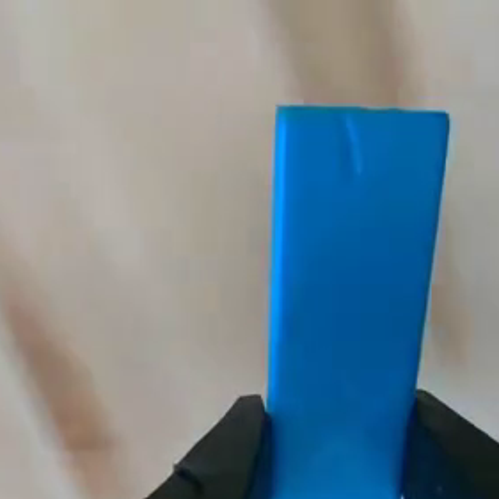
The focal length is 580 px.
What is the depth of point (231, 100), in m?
0.142
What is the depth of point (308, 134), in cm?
8.1
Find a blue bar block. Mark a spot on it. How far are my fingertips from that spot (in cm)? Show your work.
Where the fingertips would meet: at (332, 425), depth ≈ 11.0 cm
Blue bar block: at (359, 157), depth ≈ 8.1 cm
Forward = object depth - fingertip depth = 8.1 - 11.0 = -2.9 cm
Right of the fingertips ≈ 0.1 cm
Down from the fingertips ≈ -4.3 cm
Straight-line distance = √(forward² + right² + down²) = √((-2.9)² + 0.1² + (-4.3)²) = 5.2 cm
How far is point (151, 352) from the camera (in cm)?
15.3
